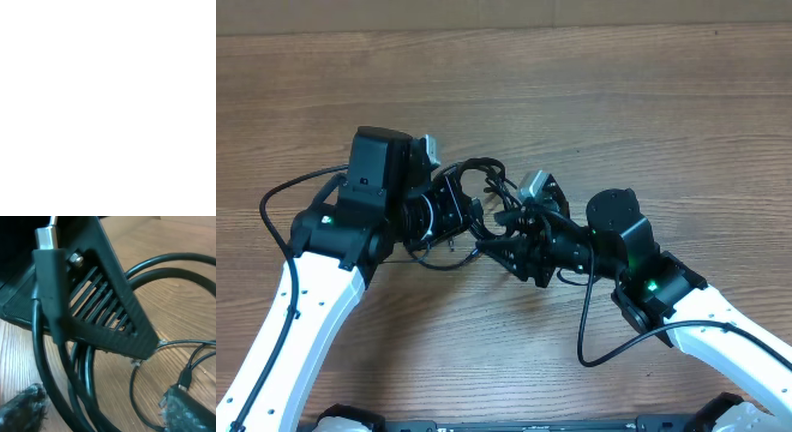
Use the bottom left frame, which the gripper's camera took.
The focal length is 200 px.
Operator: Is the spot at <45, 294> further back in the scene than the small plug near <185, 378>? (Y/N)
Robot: N.
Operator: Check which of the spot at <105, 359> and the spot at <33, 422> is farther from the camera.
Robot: spot at <105, 359>
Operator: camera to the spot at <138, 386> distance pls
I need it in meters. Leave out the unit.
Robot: 0.319
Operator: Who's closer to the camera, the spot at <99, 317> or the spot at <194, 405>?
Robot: spot at <194, 405>
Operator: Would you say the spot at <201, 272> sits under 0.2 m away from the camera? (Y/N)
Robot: N.
